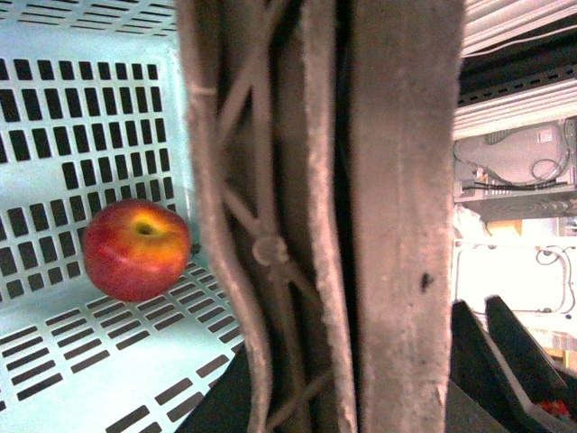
Operator: Checking: how far is the surface at <489, 69> from my camera right now?
Robot: 632 mm.
Operator: Length of the straight line joining the surface at <554, 47> and the surface at <489, 69>?
Robot: 100 mm.
Operator: How far do you reckon the surface at <544, 88> is from the surface at <505, 73>?
Robot: 69 mm.
Operator: Are the camera and the surface at <505, 73> separated by more than 1000 mm? Reply YES or NO.
Robot: NO.
Operator: Which lies at a shorter distance from the camera: the surface at <554, 47> or the surface at <480, 87>?
Robot: The surface at <554, 47>.
Operator: If I'm looking through this camera, how far away is the surface at <544, 88>?
Robot: 605 mm.
